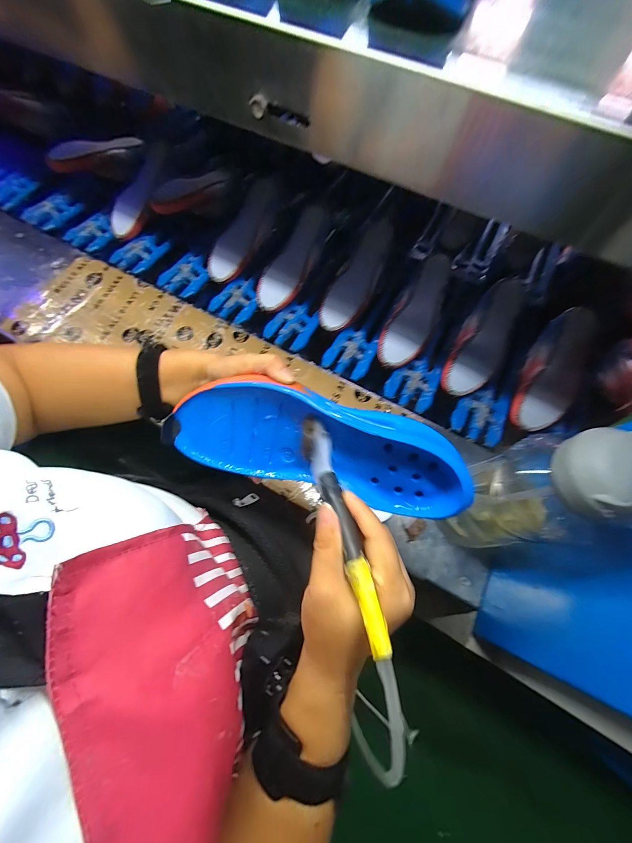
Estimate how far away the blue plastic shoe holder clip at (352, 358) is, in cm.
63.9
